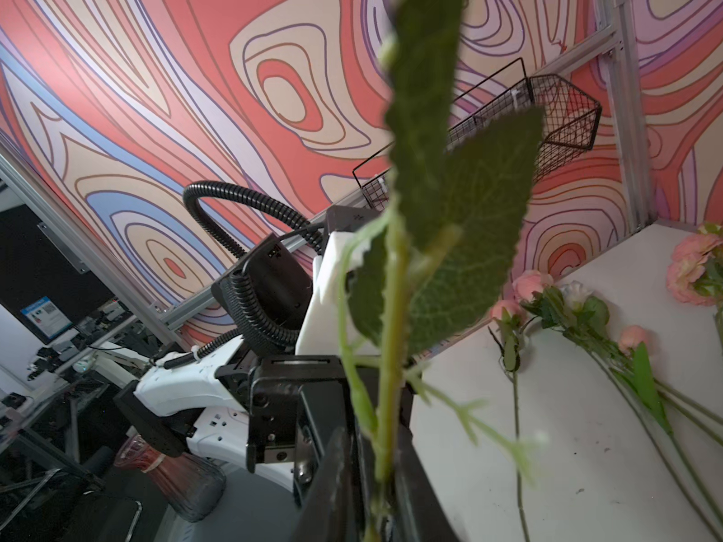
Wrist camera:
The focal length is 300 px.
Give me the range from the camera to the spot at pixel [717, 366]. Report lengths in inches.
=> 16.0
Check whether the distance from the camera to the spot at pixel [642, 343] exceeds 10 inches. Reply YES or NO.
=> YES.
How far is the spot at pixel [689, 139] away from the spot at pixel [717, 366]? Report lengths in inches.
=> 15.6
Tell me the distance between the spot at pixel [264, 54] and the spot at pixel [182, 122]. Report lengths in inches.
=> 7.0
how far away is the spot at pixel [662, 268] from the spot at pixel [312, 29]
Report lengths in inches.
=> 29.3
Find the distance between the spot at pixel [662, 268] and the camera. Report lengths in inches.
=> 22.1
